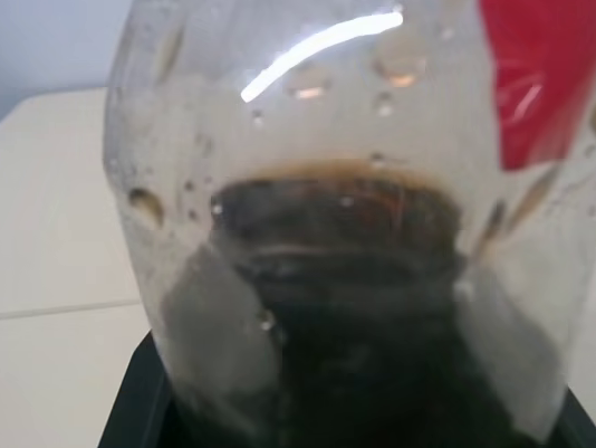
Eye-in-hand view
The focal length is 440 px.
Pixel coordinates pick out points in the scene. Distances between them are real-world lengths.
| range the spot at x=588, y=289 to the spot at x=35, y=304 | 27.9 cm |
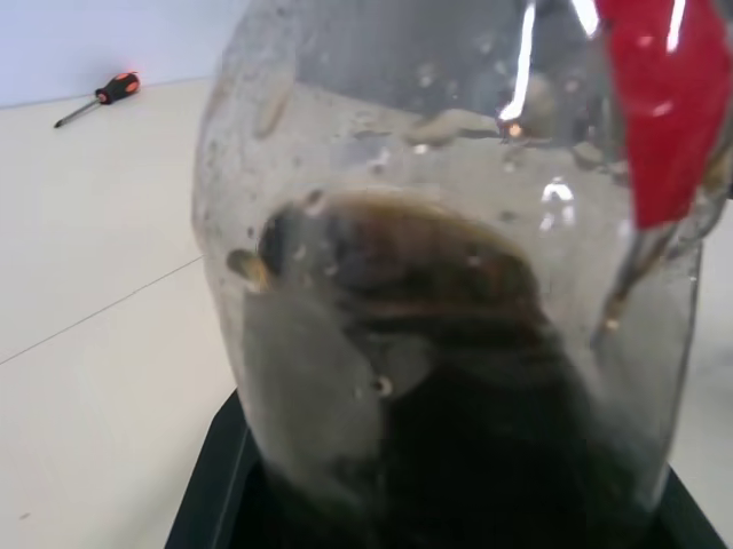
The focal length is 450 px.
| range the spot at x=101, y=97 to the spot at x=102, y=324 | 42.6 cm |
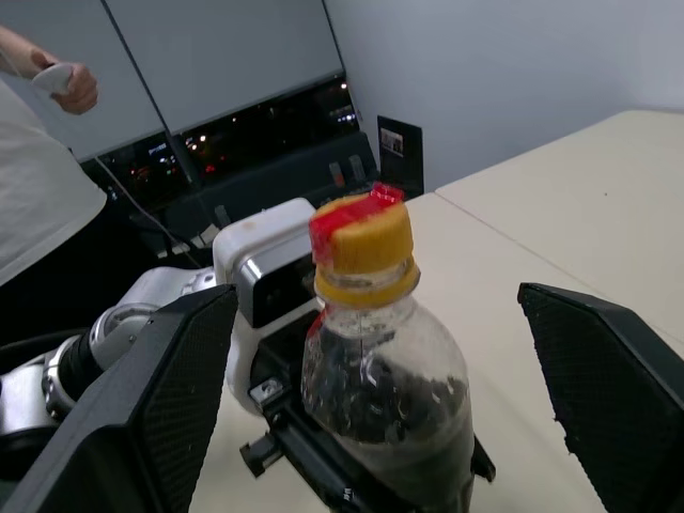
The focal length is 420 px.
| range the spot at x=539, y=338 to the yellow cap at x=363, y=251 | 4.5 cm |
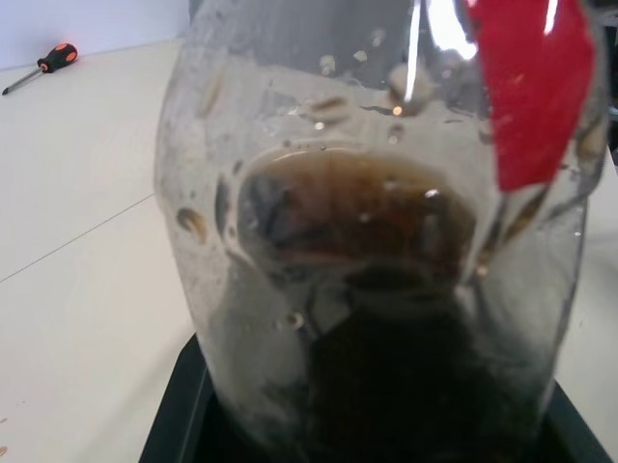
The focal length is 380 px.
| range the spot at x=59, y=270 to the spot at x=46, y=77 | 42.2 cm |
